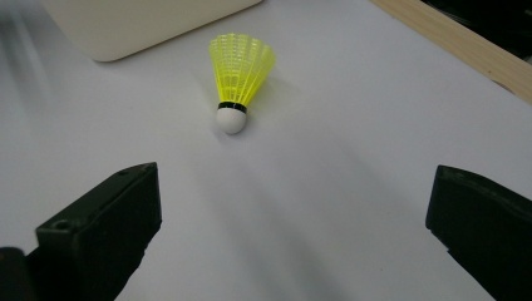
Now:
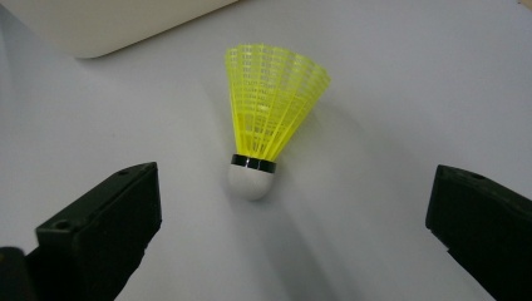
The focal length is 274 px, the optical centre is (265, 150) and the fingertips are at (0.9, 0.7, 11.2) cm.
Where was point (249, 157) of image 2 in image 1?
[229, 102]
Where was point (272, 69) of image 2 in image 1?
[239, 47]
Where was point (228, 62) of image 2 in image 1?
[212, 47]
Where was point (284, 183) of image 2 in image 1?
[253, 125]
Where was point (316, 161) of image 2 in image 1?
[273, 111]
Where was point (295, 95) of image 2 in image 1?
[254, 63]
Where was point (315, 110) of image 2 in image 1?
[269, 82]
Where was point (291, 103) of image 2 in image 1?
[252, 68]
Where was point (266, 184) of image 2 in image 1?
[241, 119]
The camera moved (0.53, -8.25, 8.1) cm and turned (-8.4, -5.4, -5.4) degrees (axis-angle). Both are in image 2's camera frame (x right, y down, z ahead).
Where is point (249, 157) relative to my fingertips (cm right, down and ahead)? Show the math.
In image 1: (229, 102)
Lens distortion: small
With the camera's turn undone = (229, 102) rotated by (8.4, 5.4, 5.4) degrees = (261, 58)
Shift in y = 58 - 157 = -99 px
Pixels from centre = 58 - 150 = -92 px
Depth = (focal length * move down - pixels from centre * move ahead) / shift = (274 * (-8.25) - (-92) * 8.1) / (-99) = (-2260.5 - (-745.2)) / (-99) = -1515.3 / (-99) = 15.3 cm
Right of the camera = (x - centre x) * depth / focal length = (249 - 265) * 15.3 / 274 = -0.9 cm
Down from the camera = (y - centre y) * depth / focal length = (157 - 150) * 15.3 / 274 = 0.4 cm
Offset = (right, down, depth) - fingertips = (-0.9, 0.4, 15.3) - (0.9, 0.7, 11.2) = (-1.8, -0.3, 4.1) cm
If I closed now, would that point be between the fingertips? no
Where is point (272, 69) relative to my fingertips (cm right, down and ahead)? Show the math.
In image 1: (239, 47)
Lens distortion: small
With the camera's turn undone = (239, 47) rotated by (8.4, 5.4, 5.4) degrees = (276, -2)
Shift in y = -2 - 69 = -71 px
Pixels from centre = -2 - 150 = -152 px
Depth = (focal length * move down - pixels from centre * move ahead) / shift = (274 * (-8.25) - (-152) * 8.1) / (-71) = (-2260.5 - (-1231.2)) / (-71) = -1029.3 / (-71) = 14.5 cm
Right of the camera = (x - centre x) * depth / focal length = (272 - 265) * 14.5 / 274 = 0.4 cm
Down from the camera = (y - centre y) * depth / focal length = (69 - 150) * 14.5 / 274 = -4.3 cm
Offset = (right, down, depth) - fingertips = (0.4, -4.3, 14.5) - (0.9, 0.7, 11.2) = (-0.5, -5.0, 3.3) cm
If I closed now, would that point be between the fingertips? no
